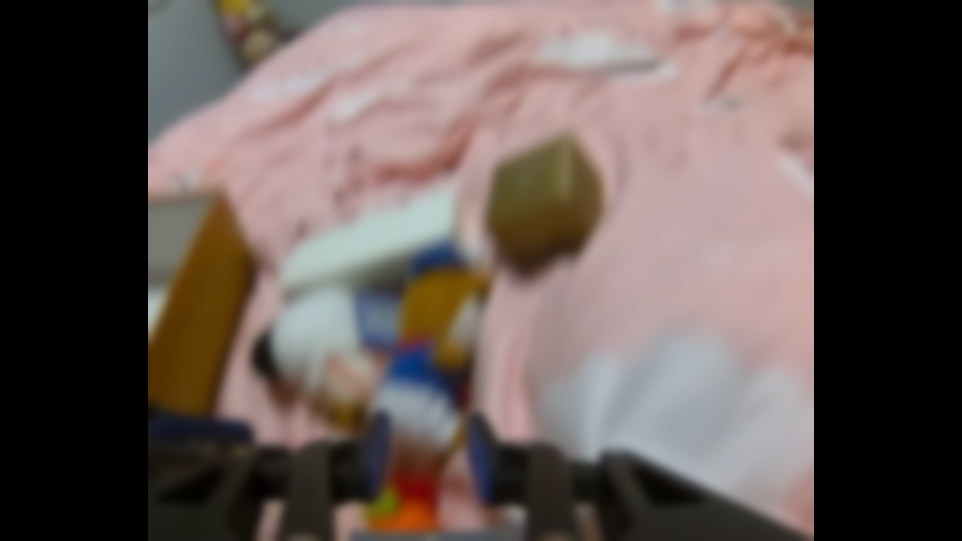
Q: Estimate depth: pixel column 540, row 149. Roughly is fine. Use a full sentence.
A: The distance from the camera to pixel column 540, row 149 is 26 cm.
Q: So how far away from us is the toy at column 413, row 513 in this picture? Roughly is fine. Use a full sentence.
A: The distance from the camera to the toy at column 413, row 513 comes out to 21 cm.
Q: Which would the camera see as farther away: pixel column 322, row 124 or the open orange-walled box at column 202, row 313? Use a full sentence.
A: Depth comparison of pixel column 322, row 124 and the open orange-walled box at column 202, row 313: the farther is pixel column 322, row 124.
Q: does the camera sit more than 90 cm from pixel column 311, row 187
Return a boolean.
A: false
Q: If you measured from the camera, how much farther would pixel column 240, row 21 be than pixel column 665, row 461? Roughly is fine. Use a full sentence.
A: Seen from the camera, pixel column 240, row 21 lies further off than pixel column 665, row 461 by about 153 cm.
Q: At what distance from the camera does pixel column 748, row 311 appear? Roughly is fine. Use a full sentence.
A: The camera sees pixel column 748, row 311 at a depth of 14 cm.
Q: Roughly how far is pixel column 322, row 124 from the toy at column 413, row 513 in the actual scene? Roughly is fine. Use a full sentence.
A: Pixel column 322, row 124 and the toy at column 413, row 513 are 56 cm apart.
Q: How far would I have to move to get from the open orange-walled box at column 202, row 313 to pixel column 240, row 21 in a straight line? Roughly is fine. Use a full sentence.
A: The straight-line distance between the open orange-walled box at column 202, row 313 and pixel column 240, row 21 is 212 cm.
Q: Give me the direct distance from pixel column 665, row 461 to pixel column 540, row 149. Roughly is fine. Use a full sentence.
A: The distance separating pixel column 665, row 461 and pixel column 540, row 149 is roughly 19 cm.
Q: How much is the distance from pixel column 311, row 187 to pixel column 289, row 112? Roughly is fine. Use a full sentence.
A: The straight-line distance between pixel column 311, row 187 and pixel column 289, row 112 is 30 cm.
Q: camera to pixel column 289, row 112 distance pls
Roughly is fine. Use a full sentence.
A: In camera coordinates, pixel column 289, row 112 has a depth of 61 cm.
